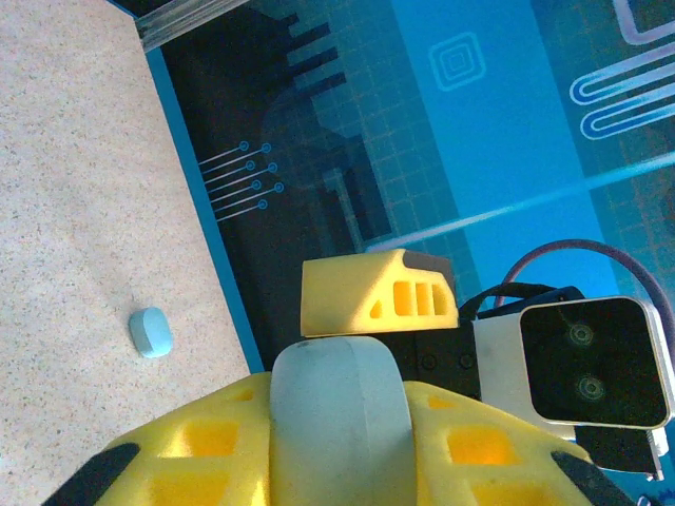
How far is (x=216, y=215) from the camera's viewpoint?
29.74 inches

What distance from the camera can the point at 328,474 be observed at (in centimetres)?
6.6

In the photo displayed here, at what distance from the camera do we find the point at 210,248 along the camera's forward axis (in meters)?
0.717

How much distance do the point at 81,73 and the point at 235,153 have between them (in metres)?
0.264

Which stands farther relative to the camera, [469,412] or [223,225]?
[223,225]

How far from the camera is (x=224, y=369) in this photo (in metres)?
0.625

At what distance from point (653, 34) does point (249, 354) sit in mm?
792

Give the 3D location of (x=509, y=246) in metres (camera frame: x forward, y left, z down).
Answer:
(0.649, -0.273, -0.010)

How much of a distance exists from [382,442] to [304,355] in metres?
0.022

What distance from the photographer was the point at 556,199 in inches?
24.66

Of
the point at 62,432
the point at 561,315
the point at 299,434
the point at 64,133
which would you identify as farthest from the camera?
the point at 64,133

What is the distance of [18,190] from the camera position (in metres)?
0.396

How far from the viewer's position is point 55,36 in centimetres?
50.2

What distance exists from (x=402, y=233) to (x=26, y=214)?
0.502 m

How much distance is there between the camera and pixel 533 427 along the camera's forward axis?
7.0 centimetres

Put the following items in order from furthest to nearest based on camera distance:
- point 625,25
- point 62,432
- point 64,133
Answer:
point 625,25, point 64,133, point 62,432

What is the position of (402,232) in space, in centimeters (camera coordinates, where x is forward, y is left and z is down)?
(68.4, -10.8, -3.3)

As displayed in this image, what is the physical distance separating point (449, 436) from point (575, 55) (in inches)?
27.83

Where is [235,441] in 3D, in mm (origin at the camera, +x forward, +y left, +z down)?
(72, 18, 34)

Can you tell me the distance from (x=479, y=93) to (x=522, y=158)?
0.122 meters

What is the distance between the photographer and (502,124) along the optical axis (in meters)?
0.633

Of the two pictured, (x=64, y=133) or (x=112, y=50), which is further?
(x=112, y=50)
